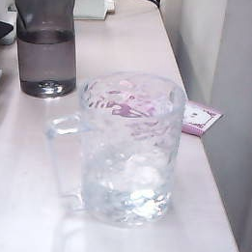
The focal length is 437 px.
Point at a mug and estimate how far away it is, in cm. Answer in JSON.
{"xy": [131, 147], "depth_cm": 29.8}
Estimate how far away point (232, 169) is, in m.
0.591
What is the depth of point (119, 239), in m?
0.328
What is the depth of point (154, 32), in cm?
74.1
